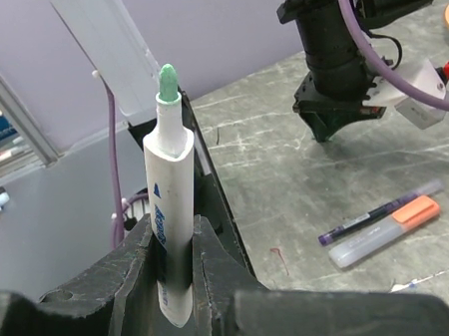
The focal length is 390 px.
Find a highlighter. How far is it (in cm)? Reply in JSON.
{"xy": [424, 208], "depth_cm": 38.6}
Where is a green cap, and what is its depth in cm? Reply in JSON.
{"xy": [169, 83], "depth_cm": 8.8}
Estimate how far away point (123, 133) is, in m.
0.774
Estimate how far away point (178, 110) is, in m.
0.092
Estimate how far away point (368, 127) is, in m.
0.525
